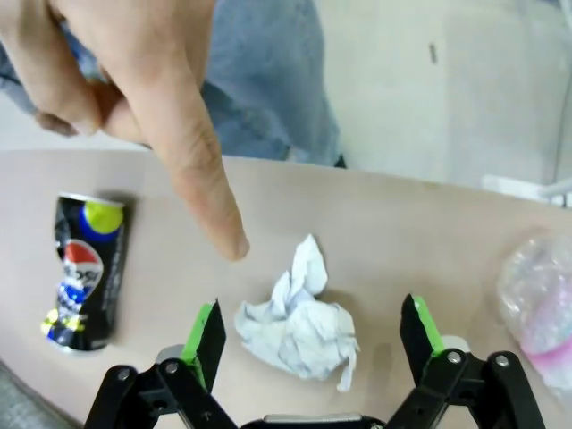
Depth-wise, the surface at <405, 317> or the wad seen at <295, 324>: which comes first? the surface at <405, 317>
Depth-wise, the surface at <227, 319> or the surface at <32, 160>: which comes first? the surface at <227, 319>
Depth-wise, the surface at <380, 178> or the surface at <195, 259>: which comes first? the surface at <380, 178>
Are the camera and the surface at <234, 273> separated by more than 10 cm? Yes or no? yes
I'd like the distance from the camera to the surface at <124, 170>. approx. 22.6 cm
what's the real distance the surface at <234, 273> to the wad seen at <295, 324> approx. 5.6 cm
